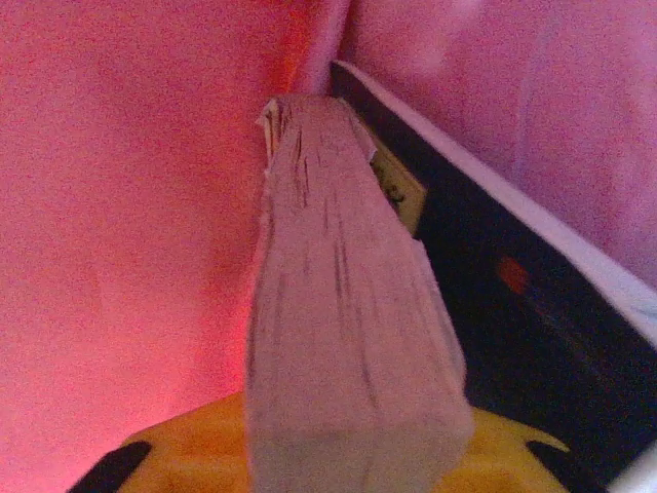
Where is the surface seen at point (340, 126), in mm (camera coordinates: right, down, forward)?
(3, -34, 109)

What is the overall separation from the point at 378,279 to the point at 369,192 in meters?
0.03

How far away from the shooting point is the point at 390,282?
0.07 m

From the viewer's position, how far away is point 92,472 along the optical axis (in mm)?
56

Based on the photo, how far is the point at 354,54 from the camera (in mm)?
140

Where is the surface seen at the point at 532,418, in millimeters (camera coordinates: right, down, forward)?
(41, 34, 81)

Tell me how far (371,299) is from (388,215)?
0.02 metres

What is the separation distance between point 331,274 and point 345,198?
2.3 cm

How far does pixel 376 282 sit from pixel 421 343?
0.50 inches

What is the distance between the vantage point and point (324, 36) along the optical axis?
13.6 cm

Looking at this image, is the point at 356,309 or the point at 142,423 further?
the point at 142,423

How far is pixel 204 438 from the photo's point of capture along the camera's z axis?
0.07 meters

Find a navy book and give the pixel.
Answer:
(534,308)

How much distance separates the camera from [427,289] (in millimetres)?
64

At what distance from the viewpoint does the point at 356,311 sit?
60 mm

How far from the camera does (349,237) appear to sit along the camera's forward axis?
73 millimetres

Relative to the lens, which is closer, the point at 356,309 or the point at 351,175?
the point at 356,309
